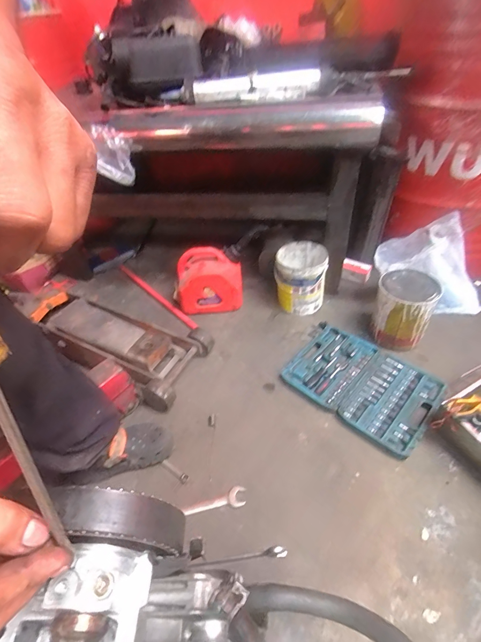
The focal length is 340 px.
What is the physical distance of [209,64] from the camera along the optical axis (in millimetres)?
1038

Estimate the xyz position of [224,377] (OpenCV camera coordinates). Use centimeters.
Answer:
(-5.0, 17.8, 105.8)

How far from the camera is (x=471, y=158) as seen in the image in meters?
1.050

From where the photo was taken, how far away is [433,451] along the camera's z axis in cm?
84.0

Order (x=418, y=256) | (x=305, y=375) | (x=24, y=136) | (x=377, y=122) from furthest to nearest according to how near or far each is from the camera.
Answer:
(x=418, y=256), (x=305, y=375), (x=377, y=122), (x=24, y=136)

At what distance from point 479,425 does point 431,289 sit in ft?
1.322

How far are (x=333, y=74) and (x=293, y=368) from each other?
0.802 meters

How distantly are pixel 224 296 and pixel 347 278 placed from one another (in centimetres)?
52.5

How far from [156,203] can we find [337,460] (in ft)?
3.331

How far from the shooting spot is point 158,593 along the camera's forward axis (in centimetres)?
27.6

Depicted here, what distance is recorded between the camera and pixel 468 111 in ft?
3.199

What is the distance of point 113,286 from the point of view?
4.739ft

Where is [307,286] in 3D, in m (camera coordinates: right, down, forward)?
(0.229, -0.116, 1.148)

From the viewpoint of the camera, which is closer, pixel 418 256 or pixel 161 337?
pixel 161 337

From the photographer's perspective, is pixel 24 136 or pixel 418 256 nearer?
pixel 24 136

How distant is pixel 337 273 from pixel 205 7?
1.173 meters

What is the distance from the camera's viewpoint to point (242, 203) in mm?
1143

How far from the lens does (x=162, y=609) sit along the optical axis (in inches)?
10.71

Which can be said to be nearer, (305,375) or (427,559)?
(427,559)

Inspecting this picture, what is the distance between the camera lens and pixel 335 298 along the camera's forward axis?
4.384 feet

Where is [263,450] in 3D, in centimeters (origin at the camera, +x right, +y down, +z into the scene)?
(6.1, 33.7, 87.6)

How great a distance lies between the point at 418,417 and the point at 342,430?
207mm

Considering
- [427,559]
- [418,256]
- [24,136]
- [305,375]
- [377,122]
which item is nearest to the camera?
[24,136]
